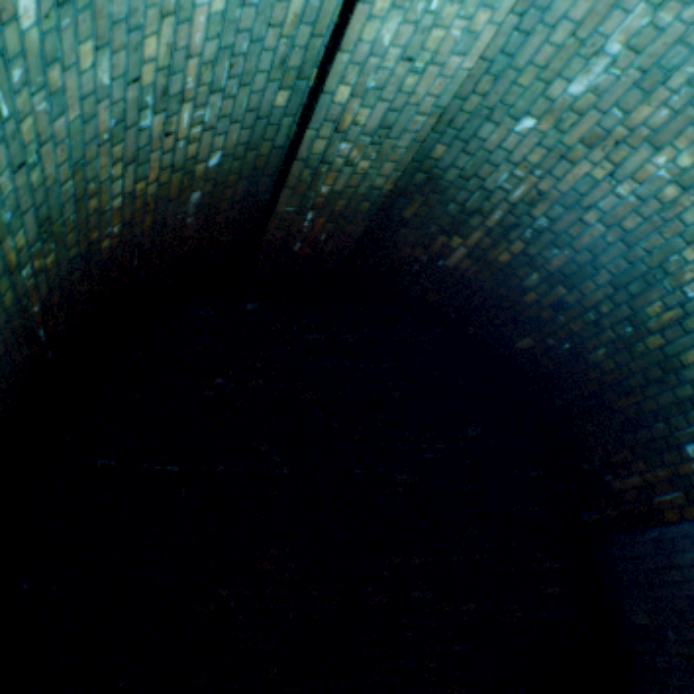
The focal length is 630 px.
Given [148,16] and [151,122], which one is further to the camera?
[151,122]

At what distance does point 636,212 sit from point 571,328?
3.76 ft

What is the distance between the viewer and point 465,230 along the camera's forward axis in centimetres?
509

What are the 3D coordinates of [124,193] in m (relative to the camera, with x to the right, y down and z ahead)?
(-1.37, -0.94, 3.63)

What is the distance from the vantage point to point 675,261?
4276 mm

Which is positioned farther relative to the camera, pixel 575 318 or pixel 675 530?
pixel 575 318

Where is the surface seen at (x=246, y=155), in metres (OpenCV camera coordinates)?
(-0.71, -1.31, 4.17)

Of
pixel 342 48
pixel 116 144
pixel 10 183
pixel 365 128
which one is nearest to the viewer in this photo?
pixel 10 183

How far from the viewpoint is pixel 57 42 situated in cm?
226

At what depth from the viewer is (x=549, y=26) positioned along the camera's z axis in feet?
11.6

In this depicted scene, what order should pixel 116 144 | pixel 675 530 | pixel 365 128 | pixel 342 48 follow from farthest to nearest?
1. pixel 675 530
2. pixel 365 128
3. pixel 342 48
4. pixel 116 144

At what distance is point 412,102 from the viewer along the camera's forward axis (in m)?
3.87

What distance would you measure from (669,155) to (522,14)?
3.98 ft

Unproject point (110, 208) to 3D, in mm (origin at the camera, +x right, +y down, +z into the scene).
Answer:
(-1456, -850, 3637)

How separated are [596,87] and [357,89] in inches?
53.5

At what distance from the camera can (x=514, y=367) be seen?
585 cm

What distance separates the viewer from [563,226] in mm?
4642

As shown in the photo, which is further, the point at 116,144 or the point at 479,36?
the point at 479,36

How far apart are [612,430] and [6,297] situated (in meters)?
4.39

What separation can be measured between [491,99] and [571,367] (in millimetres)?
2327

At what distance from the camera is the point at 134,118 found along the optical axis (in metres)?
3.12

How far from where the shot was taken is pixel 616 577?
5191 millimetres

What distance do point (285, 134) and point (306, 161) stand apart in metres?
0.25
